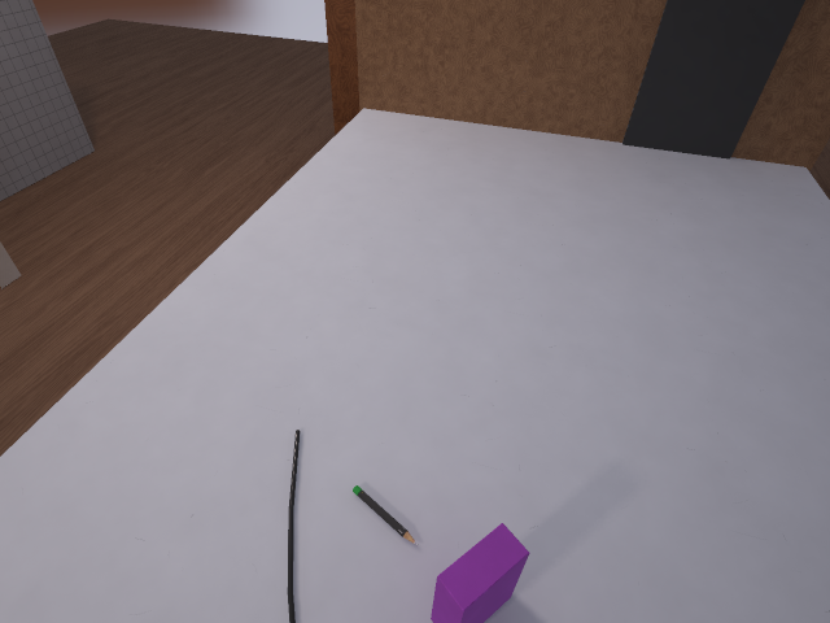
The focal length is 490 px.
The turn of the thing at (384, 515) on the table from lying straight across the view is 41°.
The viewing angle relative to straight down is 49°.
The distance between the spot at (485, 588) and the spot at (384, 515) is 6.0 in.
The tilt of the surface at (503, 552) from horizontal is 0°.
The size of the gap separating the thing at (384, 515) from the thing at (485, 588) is 2.2 in.
